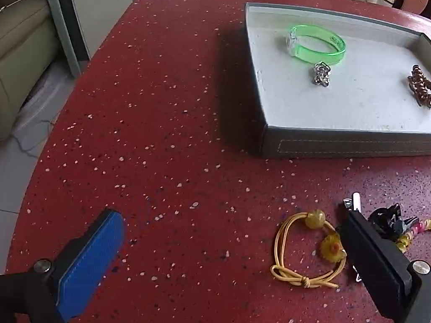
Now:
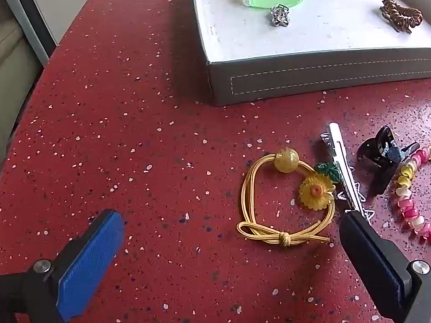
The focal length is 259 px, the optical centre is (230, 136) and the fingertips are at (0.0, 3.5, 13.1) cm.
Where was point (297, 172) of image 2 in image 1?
[321, 229]
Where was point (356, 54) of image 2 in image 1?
[385, 136]
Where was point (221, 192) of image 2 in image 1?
[258, 237]
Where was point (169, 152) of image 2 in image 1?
[214, 194]
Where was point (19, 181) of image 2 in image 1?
[53, 187]
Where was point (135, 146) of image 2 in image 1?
[182, 182]
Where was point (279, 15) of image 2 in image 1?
[321, 74]
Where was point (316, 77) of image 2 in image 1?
[347, 148]
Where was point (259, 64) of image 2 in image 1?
[307, 134]
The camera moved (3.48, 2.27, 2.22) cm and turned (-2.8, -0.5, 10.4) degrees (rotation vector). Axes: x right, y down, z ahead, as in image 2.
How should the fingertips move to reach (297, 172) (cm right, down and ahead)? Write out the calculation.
In image 1: (321, 229)
Lens distortion: too large to triangulate
Estimated depth ≈ 14.1 cm
Right of the camera = (x - centre x) · depth / focal length = (297 - 230) · 14.1 / 259 = 3.6 cm
Down from the camera = (y - centre y) · depth / focal length = (172 - 136) · 14.1 / 259 = 2.0 cm
From the fingertips = (right, down, depth) - fingertips = (3.6, 2.0, 14.1) - (0.0, 3.5, 13.1) = (3.6, -1.5, 1.0) cm
If I closed now, would that point be between the fingertips? maybe
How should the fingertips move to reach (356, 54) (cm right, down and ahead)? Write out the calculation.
In image 1: (385, 136)
Lens distortion: too large to triangulate
Estimated depth ≈ 14.8 cm
Right of the camera ≈ 8.1 cm
Down from the camera ≈ -5.4 cm
From the fingertips = (right, down, depth) - fingertips = (8.1, -5.4, 14.8) - (0.0, 3.5, 13.1) = (8.1, -8.9, 1.7) cm
If I closed now, would that point be between the fingertips? no
